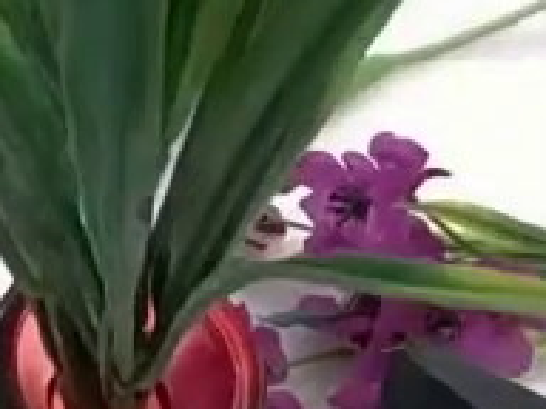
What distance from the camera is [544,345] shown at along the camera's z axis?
31.2 centimetres

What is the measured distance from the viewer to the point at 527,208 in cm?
35.3

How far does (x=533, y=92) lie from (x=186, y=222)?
327 mm

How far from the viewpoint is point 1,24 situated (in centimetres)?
8.0

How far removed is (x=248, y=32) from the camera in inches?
3.34

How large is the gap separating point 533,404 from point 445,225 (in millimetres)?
187

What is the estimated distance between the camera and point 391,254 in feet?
0.750

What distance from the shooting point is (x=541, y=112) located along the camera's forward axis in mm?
394

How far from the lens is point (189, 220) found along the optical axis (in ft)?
0.317

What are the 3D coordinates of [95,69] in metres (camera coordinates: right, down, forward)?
(-0.016, -0.012, 0.078)

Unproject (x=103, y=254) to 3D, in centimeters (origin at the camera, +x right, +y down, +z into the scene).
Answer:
(-1.8, 0.5, 9.4)

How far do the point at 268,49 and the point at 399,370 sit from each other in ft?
0.135

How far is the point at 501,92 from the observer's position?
394mm

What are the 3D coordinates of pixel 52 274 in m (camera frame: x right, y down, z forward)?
(-0.024, 0.008, 0.098)

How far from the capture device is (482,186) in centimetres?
35.3

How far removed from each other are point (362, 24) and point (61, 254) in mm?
39
